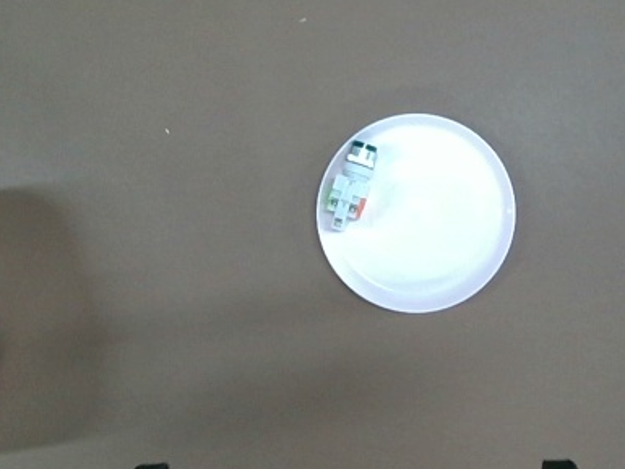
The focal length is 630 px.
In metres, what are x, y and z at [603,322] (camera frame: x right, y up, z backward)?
(0.278, -0.084, -0.571)

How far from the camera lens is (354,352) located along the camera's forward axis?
0.610 metres

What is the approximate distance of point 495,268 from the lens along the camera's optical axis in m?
0.571

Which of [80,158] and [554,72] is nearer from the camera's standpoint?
[554,72]

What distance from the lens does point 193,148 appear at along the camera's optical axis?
2.054ft

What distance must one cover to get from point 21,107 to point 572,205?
0.539m

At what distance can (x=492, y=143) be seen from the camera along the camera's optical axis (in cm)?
58.0

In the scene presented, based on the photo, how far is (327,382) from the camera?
61.6 centimetres

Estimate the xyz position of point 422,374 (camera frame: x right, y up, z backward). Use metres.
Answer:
(0.107, -0.136, -0.600)

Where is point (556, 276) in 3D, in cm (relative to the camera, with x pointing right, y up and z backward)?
(23.2, -4.0, -57.6)

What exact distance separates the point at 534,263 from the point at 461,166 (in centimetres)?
11.7

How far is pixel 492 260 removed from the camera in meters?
0.574

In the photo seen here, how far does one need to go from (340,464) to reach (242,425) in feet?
0.340

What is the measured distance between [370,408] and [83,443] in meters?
0.291

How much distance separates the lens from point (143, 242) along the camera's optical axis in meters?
0.639

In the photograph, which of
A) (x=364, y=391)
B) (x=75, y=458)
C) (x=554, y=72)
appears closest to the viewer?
(x=554, y=72)

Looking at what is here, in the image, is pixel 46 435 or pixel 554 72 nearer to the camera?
pixel 554 72

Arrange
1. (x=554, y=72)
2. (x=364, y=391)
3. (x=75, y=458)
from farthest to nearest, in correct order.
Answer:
1. (x=75, y=458)
2. (x=364, y=391)
3. (x=554, y=72)

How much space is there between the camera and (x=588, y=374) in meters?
0.575

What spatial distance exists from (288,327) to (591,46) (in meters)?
0.394

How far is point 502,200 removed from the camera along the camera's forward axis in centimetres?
57.2

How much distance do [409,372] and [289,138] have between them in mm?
253

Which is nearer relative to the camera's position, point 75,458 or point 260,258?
point 260,258
